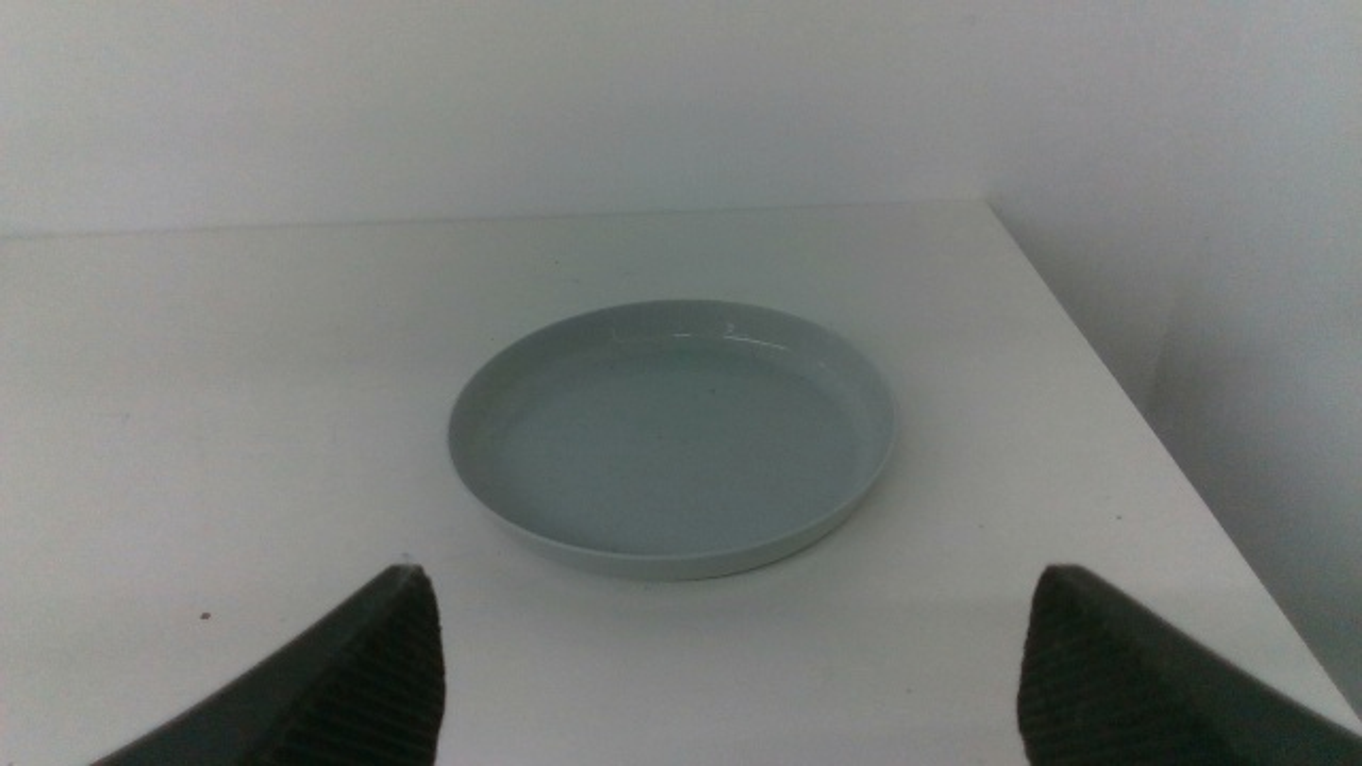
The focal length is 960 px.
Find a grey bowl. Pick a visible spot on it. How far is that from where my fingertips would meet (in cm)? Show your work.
Where the fingertips would meet: pixel (735, 637), depth ≈ 11.9 cm
Grey bowl: pixel (671, 435), depth ≈ 40.7 cm
Ahead = object depth - fingertip depth = 40.7 - 11.9 = 28.8 cm
Right of the fingertips ≈ -1.1 cm
Down from the fingertips ≈ -0.9 cm
Total distance = √(ahead² + right² + down²) = √(28.8² + (-1.1)² + (-0.9)²) = 28.8 cm
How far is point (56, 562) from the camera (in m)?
0.36
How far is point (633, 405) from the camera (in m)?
0.42
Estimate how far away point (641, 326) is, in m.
0.47
